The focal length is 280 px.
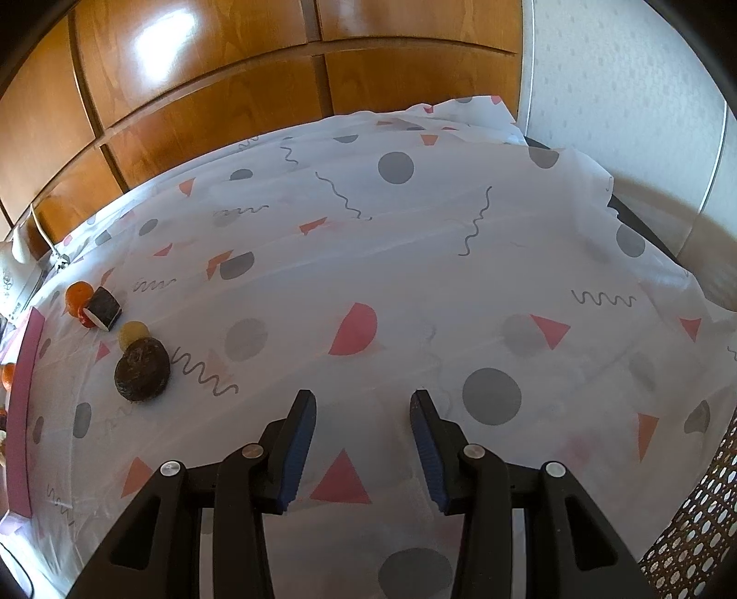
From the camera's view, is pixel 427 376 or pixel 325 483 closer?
pixel 325 483

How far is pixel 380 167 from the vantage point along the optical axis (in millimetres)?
222

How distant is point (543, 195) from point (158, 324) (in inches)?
13.28

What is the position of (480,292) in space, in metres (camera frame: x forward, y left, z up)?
(0.165, -0.074, 0.018)

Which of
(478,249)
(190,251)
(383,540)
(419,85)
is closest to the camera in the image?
(383,540)

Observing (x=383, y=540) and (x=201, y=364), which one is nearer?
(x=383, y=540)

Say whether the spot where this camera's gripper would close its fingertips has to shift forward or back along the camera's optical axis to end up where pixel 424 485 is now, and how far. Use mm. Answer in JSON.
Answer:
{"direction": "back", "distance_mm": 25}

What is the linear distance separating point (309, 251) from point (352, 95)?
0.34 meters

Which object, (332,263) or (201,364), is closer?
(201,364)

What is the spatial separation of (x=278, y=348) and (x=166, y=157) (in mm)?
443

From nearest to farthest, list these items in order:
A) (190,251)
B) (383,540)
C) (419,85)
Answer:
(383,540), (190,251), (419,85)

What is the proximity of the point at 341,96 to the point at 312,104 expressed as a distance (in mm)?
47

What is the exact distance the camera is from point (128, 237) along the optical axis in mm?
269

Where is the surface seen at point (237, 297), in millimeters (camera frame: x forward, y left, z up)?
(184, 87, 17)

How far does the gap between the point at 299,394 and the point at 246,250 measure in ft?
0.50

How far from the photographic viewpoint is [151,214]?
0.28m

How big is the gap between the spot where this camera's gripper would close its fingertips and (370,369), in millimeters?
18

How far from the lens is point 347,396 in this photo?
0.441 feet

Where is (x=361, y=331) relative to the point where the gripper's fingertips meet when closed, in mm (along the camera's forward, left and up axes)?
(27, 1, 31)

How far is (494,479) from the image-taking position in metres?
0.06

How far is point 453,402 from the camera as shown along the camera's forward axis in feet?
0.41

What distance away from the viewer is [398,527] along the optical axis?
0.09 m

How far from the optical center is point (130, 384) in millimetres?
127

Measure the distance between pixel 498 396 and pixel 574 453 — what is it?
0.175ft

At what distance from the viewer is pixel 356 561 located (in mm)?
86

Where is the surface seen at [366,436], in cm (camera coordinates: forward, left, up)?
(12.1, -0.2, -5.2)

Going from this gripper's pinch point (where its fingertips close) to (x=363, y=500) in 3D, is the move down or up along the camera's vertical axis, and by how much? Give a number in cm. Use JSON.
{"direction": "down", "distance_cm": 4.0}
